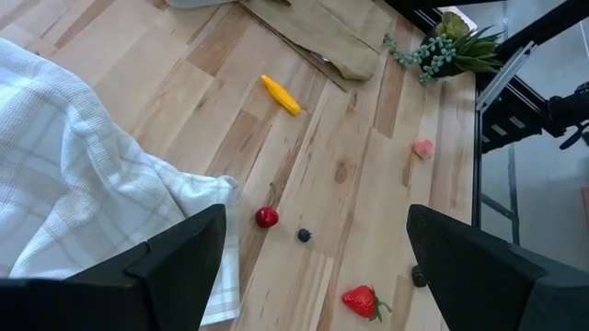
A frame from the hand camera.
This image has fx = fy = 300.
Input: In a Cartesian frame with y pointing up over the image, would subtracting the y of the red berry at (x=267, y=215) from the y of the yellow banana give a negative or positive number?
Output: positive
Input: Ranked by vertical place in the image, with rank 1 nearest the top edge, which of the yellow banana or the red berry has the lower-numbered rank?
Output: the yellow banana
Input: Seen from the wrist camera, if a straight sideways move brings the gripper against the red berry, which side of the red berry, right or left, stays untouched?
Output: left
